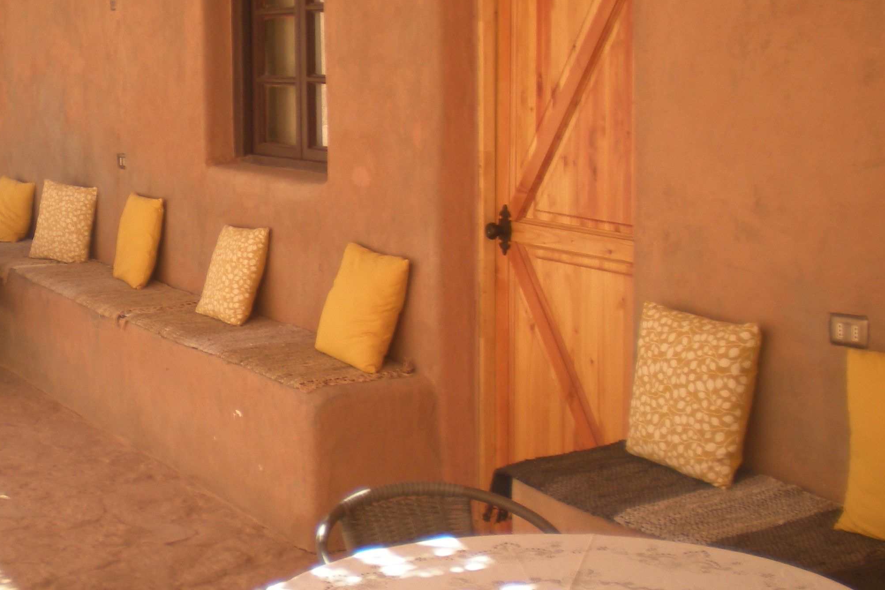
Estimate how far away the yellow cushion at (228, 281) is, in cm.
647.4
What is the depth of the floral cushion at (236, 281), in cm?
647.4
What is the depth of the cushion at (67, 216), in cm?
836.8
